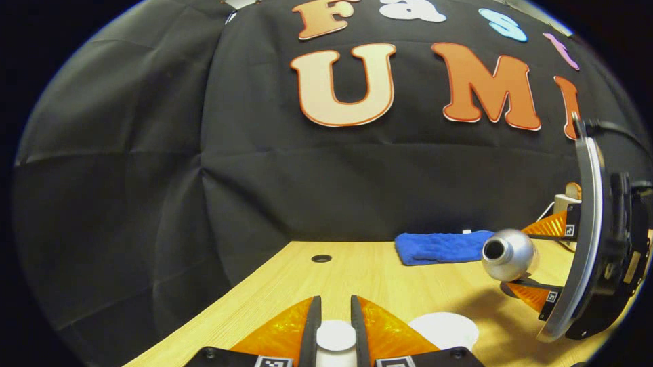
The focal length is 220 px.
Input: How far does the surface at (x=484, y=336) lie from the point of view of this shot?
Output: 15.7 cm
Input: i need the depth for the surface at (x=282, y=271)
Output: 47.8 cm
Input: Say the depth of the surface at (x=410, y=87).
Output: 53.0 cm
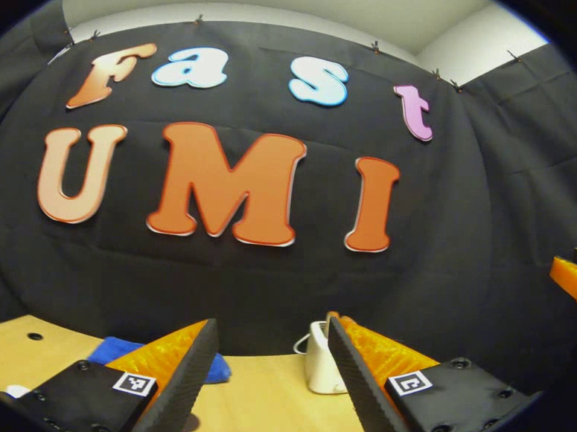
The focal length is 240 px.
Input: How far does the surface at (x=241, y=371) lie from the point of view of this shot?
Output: 47.9 cm
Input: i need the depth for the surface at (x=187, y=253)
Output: 51.0 cm
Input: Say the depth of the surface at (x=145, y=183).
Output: 49.0 cm
